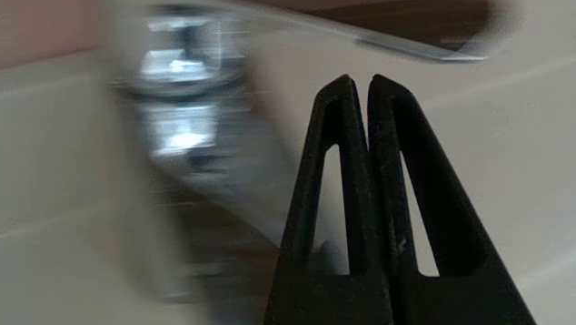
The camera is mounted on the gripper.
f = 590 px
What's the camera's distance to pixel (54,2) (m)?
0.243 metres
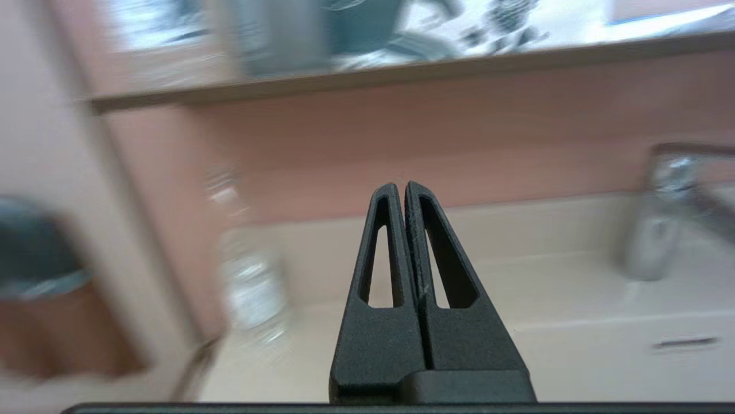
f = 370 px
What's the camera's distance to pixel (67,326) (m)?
0.562 metres
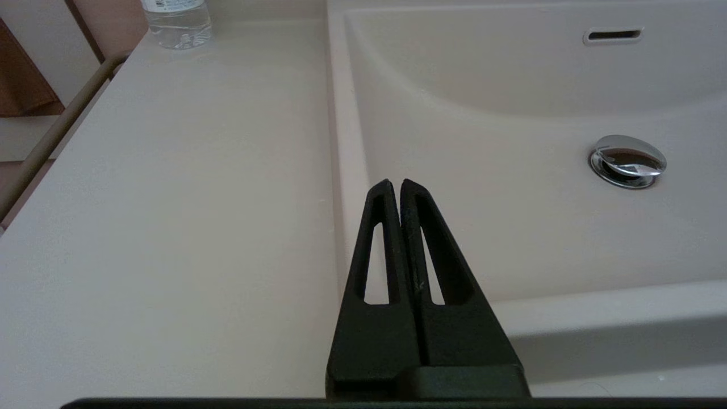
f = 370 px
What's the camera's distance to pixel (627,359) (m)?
0.175 metres
